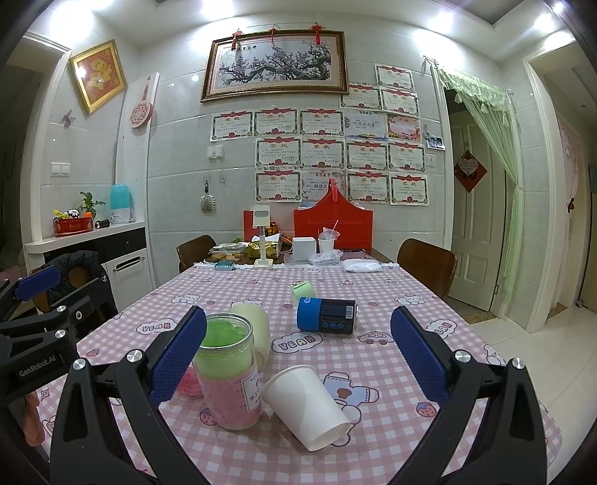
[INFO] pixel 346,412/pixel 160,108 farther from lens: pixel 160,108
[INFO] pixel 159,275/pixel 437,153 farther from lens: pixel 159,275
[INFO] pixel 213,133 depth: 1.31 m
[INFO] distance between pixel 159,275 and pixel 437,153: 2.17 m
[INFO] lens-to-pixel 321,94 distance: 1.24 m
